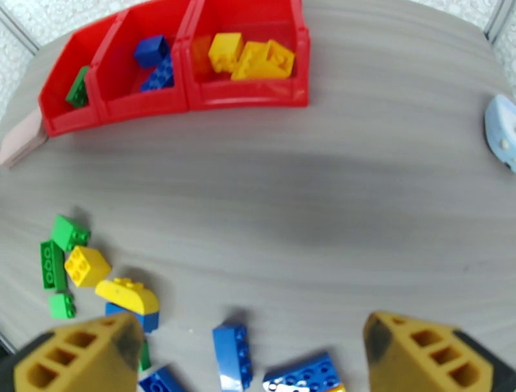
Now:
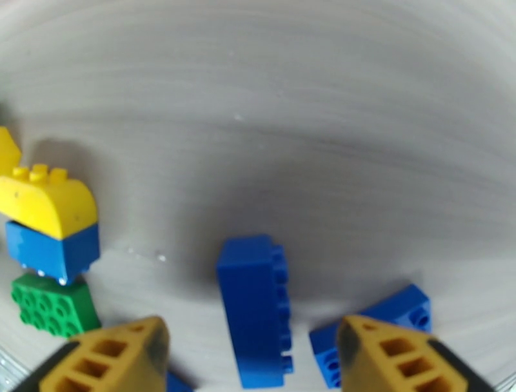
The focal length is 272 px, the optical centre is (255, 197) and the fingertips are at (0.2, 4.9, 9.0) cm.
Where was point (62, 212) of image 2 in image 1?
[145, 303]
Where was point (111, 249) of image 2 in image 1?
[164, 325]
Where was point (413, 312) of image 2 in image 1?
[320, 364]
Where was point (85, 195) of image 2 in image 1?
[153, 297]
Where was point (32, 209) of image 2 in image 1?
[127, 299]
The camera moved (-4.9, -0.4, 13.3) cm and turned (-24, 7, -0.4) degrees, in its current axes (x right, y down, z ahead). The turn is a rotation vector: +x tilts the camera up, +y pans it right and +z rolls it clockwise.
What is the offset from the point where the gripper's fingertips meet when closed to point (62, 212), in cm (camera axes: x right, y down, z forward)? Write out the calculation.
Match in image 1: (145, 303)
Lens distortion: too large to triangulate
Depth by eye ≈ 8.9 cm
Right of the camera ≈ -8.0 cm
Down from the camera ≈ 0.6 cm
Offset = (right, down, depth) − fingertips = (-8.0, 0.6, 8.9) − (0.2, 4.9, 9.0) = (-8.2, -4.3, -0.1) cm
If I closed now, would that point be between the fingertips? no
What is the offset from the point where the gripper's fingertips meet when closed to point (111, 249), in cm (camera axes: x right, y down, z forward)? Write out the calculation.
Match in image 1: (164, 325)
Lens distortion: too large to triangulate
Depth by eye ≈ 11.9 cm
Right of the camera ≈ -7.2 cm
Down from the camera ≈ 2.6 cm
Offset = (right, down, depth) − fingertips = (-7.2, 2.6, 11.9) − (0.2, 4.9, 9.0) = (-7.4, -2.3, 2.9) cm
If I closed now, would that point be between the fingertips? no
